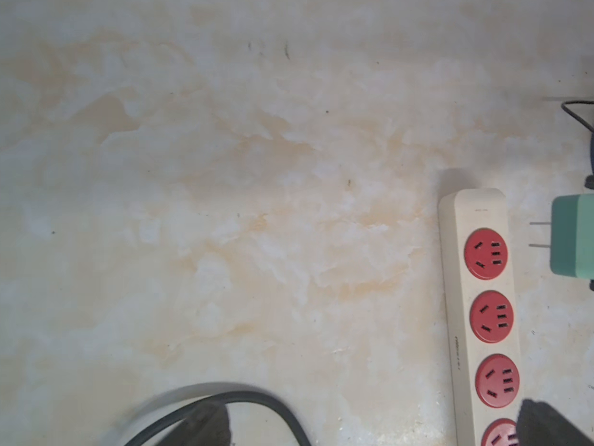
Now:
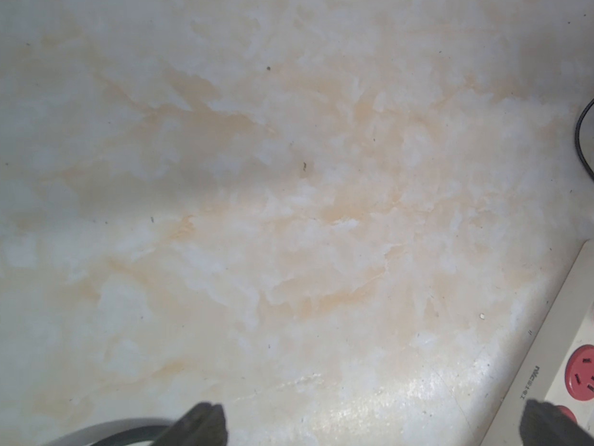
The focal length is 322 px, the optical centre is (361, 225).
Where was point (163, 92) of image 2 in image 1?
[253, 126]
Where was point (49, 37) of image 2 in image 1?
[185, 89]
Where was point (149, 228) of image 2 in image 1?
[236, 221]
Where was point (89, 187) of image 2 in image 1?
[198, 189]
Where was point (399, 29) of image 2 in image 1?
[423, 85]
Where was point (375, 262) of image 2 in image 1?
[400, 260]
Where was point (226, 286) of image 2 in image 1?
[286, 269]
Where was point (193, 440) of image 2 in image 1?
on the gripper
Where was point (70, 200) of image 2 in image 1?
[185, 198]
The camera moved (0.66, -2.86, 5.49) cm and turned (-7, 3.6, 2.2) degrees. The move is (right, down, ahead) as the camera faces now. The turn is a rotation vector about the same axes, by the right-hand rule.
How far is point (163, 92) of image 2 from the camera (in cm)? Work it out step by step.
In image 1: (253, 126)
Lens distortion: small, but non-square pixels can throw off triangulation
Depth by eye ≈ 17.1 cm
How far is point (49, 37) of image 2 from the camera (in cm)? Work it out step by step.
In image 1: (185, 89)
Lens distortion: small, but non-square pixels can throw off triangulation
Depth by eye ≈ 15.7 cm
